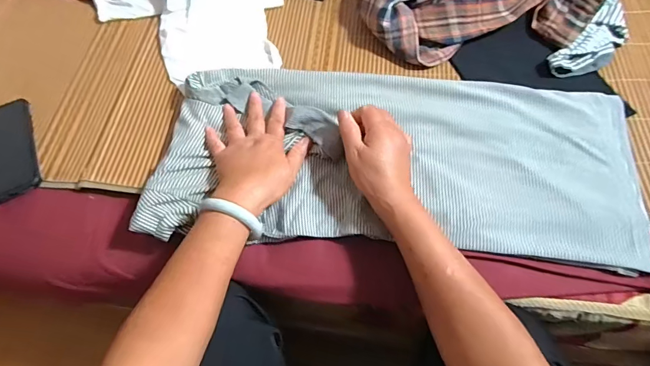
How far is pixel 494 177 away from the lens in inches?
19.57

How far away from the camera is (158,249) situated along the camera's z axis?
48.7 centimetres

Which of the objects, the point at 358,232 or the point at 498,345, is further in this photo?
the point at 358,232

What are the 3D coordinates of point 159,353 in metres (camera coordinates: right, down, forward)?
(-0.147, 0.151, 0.359)

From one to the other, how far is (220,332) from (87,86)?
1.358 ft

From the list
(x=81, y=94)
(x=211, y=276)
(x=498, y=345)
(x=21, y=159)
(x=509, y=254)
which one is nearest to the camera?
(x=498, y=345)

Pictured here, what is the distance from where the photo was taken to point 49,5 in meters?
0.677

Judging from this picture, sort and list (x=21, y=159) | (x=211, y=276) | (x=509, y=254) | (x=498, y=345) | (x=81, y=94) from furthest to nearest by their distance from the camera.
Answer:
1. (x=81, y=94)
2. (x=21, y=159)
3. (x=509, y=254)
4. (x=211, y=276)
5. (x=498, y=345)

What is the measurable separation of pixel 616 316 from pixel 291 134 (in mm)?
427

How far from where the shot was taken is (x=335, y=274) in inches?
18.31

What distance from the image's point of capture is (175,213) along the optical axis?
46.5 cm

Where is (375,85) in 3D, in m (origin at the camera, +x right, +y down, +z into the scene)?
(0.071, -0.137, 0.559)

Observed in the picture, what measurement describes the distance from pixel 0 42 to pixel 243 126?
0.452 meters

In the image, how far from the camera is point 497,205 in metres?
0.482

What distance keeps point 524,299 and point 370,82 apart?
334 mm

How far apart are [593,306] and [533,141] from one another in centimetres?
20.4

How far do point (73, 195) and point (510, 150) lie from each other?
560 mm

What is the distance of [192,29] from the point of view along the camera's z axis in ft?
2.005

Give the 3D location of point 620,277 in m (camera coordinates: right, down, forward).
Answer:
(0.326, 0.104, 0.447)

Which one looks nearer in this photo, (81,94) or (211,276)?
(211,276)

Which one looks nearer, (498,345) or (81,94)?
(498,345)

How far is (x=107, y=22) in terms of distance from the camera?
25.36 inches

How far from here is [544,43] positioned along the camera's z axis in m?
0.598
